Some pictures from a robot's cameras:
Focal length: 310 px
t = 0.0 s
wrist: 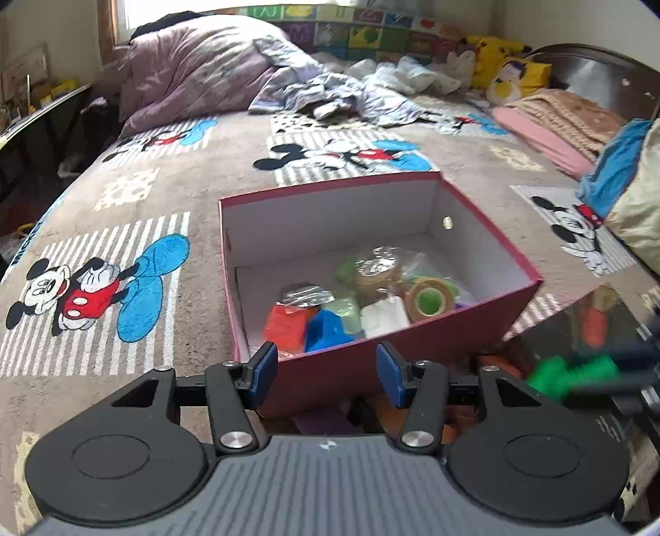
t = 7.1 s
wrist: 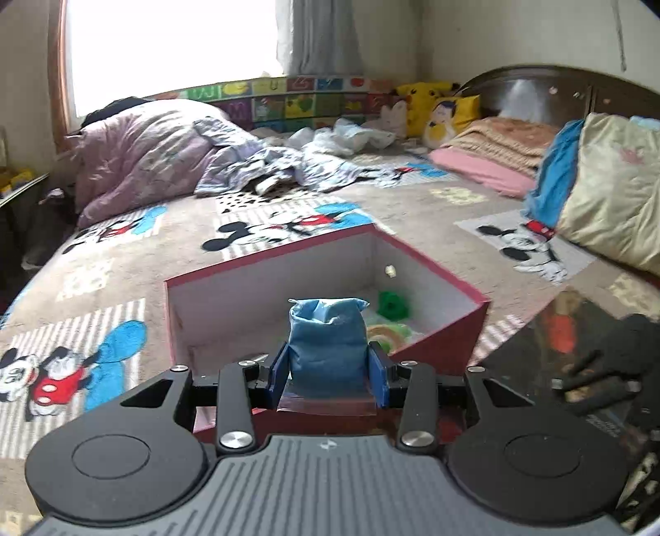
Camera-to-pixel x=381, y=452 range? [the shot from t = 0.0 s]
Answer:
Roughly 5.5 cm from the viewpoint.
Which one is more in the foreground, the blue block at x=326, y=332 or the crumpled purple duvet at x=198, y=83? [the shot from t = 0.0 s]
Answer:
That would be the blue block.
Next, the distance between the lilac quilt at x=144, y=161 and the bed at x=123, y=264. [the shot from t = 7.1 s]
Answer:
Close to 51.5 cm.
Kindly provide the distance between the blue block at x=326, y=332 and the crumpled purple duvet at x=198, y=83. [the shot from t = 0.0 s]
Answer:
They're about 95.9 cm apart.
